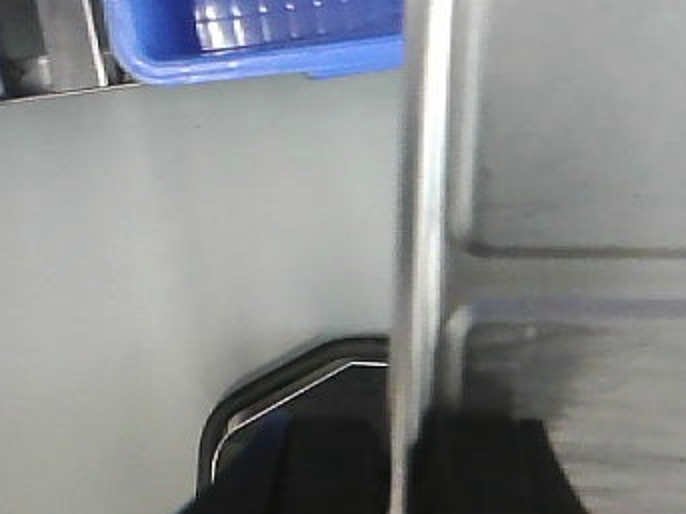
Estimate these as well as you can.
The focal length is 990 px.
Which one is closer to the lens, the spot at pixel x=667, y=241 or the spot at pixel x=43, y=207, in this image?
the spot at pixel x=667, y=241
how far apart the spot at pixel x=147, y=421 and the spot at pixel x=57, y=419
8.6 cm
Which is nearer in depth, the spot at pixel x=57, y=419 or the spot at pixel x=627, y=171?
the spot at pixel x=627, y=171
Check whether the distance from the camera to the spot at pixel x=335, y=335 is below 43 cm.
no
What depth does the camera see the spot at pixel x=319, y=145 at?
102.8 cm
Find the distance between the spot at pixel x=147, y=421 and the camera.
100.2 cm
Estimate how far the spot at pixel x=627, y=171 lies from the spot at pixel x=43, y=207 in the physical scene.
100.2 cm
